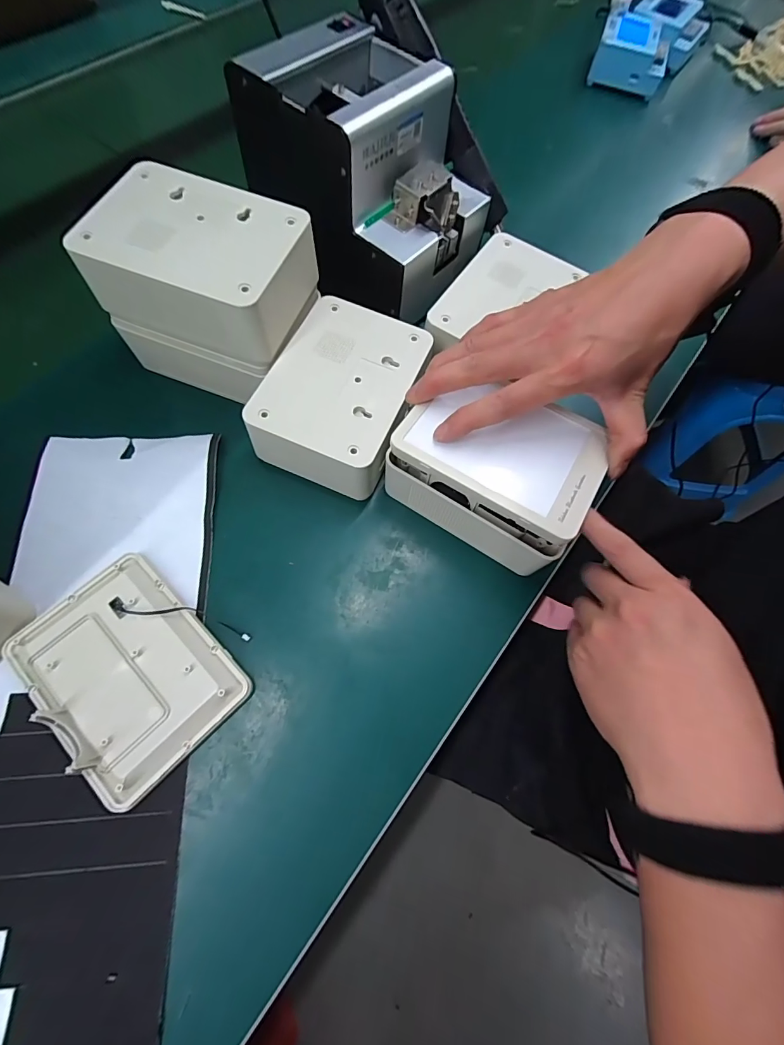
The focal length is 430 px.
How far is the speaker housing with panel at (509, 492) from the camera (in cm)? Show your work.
Edges: (398, 424), (587, 512)
Real size: about 15.8 cm
Apparent size = sqrt((587 - 398)^2 + (512 - 424)^2) = 208 px
Depth = focal length * real size / apparent size = 430 * 15.8 / 208 = 32.7 cm
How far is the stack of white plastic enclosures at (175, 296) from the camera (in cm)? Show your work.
Edges: (67, 231), (305, 316)
Real size: about 20.2 cm
Apparent size = sqrt((305 - 67)^2 + (316 - 231)^2) = 253 px
Depth = focal length * real size / apparent size = 430 * 20.2 / 253 = 34.3 cm
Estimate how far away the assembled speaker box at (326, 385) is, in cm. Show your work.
Edges: (365, 307), (299, 476)
Real size: about 14.6 cm
Apparent size = sqrt((365 - 299)^2 + (476 - 307)^2) = 181 px
Depth = focal length * real size / apparent size = 430 * 14.6 / 181 = 34.7 cm
